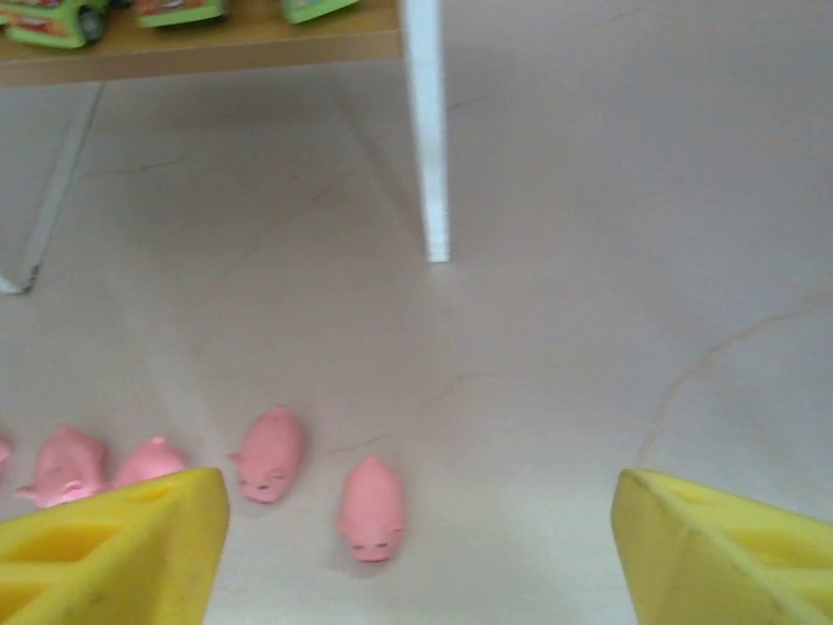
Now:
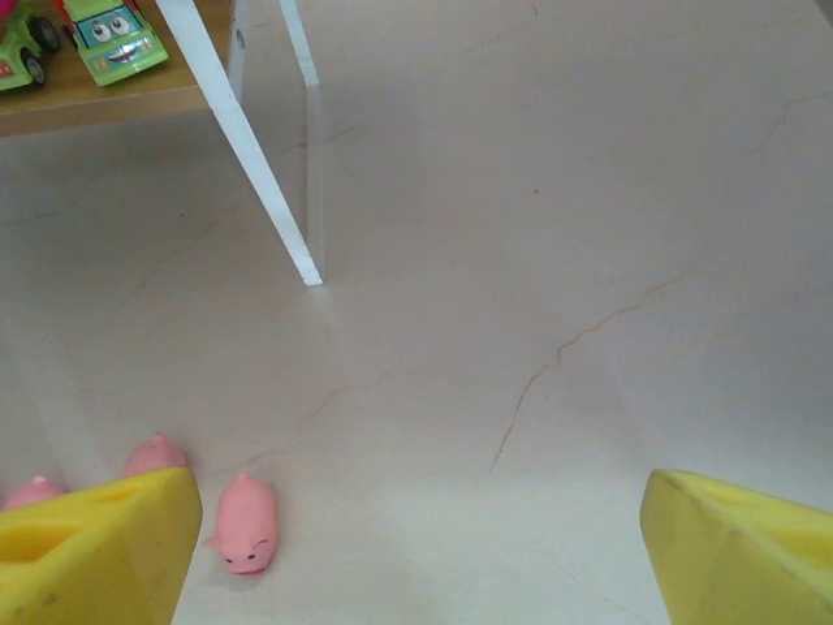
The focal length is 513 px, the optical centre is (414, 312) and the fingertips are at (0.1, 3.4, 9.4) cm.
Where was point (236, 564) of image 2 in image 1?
[365, 551]
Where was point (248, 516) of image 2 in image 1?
[379, 501]
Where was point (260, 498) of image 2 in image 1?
[390, 483]
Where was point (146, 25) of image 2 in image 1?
out of view
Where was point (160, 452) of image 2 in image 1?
[283, 425]
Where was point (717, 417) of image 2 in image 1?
out of view
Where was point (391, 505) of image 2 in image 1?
[522, 504]
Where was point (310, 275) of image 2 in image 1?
[439, 251]
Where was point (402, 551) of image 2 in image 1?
[534, 554]
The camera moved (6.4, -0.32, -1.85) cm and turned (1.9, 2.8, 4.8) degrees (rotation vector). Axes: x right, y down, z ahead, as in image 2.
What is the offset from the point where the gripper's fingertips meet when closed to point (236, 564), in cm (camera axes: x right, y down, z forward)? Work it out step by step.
Same point in image 1: (365, 551)
Lens distortion: small
Corrected for the turn = (365, 551) rotated by (-1.9, -2.8, -4.8) degrees = (360, 578)
Disparity in x = 360 - 236 = 124 px
Pixels from centre = 360 - 414 = -54 px
Depth = (focal length * move right - pixels from centre * move ahead) / disparity = (513 * 6.4 - (-54) * (-1.85)) / 124 = (3283.2 - 99.9) / 124 = 3183.3 / 124 = 25.7 cm
Right of the camera ≈ -9.0 cm
Down from the camera ≈ 12.7 cm
Offset = (right, down, depth) - fingertips = (-9.0, 12.7, 25.7) - (0.1, 3.4, 9.4) = (-9.1, 9.3, 16.3) cm
Would the fingertips close on that exact spot? no
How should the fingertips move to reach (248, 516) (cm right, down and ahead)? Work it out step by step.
Same point in image 1: (379, 501)
Lens distortion: small
Corrected for the turn = (379, 501) rotated by (-1.9, -2.8, -4.8) degrees = (370, 525)
Disparity in x = 370 - 248 = 122 px
Pixels from centre = 370 - 414 = -44 px
Depth = (focal length * move right - pixels from centre * move ahead) / disparity = (513 * 6.4 - (-44) * (-1.85)) / 122 = (3283.2 - 81.4) / 122 = 3201.8 / 122 = 26.2 cm
Right of the camera = (x - centre x) * depth / focal length = (248 - 414) * 26.2 / 513 = -8.5 cm
Down from the camera = (y - centre y) * depth / focal length = (516 - 312) * 26.2 / 513 = 10.4 cm
Offset = (right, down, depth) - fingertips = (-8.5, 10.4, 26.2) - (0.1, 3.4, 9.4) = (-8.6, 7.0, 16.8) cm
Would the fingertips close on that exact spot? no
